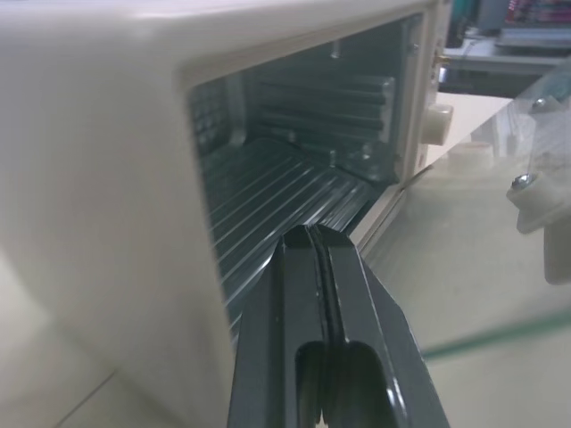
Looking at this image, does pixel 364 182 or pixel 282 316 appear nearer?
pixel 282 316

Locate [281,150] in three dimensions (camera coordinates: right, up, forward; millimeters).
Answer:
(-4, 72, 393)

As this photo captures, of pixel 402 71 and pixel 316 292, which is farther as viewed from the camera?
pixel 402 71

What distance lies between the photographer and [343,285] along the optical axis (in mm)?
67

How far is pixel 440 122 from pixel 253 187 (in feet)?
0.60

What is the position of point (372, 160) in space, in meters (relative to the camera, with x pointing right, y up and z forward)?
(0.086, 0.054, 0.346)

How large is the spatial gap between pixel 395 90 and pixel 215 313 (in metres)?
0.26

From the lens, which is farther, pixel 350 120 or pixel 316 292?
pixel 350 120

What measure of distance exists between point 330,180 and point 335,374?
0.30m

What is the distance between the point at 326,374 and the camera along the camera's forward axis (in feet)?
0.20

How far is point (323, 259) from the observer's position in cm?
7.3

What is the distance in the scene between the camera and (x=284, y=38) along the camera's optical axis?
0.11m

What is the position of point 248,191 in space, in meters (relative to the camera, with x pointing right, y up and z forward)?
(-0.035, 0.023, 0.339)

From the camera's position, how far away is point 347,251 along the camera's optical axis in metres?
0.08

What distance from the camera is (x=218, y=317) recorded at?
11.0 cm

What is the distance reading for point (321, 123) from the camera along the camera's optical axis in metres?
0.36

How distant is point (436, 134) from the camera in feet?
1.07

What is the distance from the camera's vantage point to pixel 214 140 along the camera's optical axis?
40.1cm

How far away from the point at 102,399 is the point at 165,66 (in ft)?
0.70

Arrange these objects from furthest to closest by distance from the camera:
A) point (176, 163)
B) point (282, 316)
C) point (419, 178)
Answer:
point (419, 178) > point (176, 163) > point (282, 316)

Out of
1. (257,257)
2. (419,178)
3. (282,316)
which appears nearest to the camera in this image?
(282,316)

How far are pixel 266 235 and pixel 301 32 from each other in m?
0.19
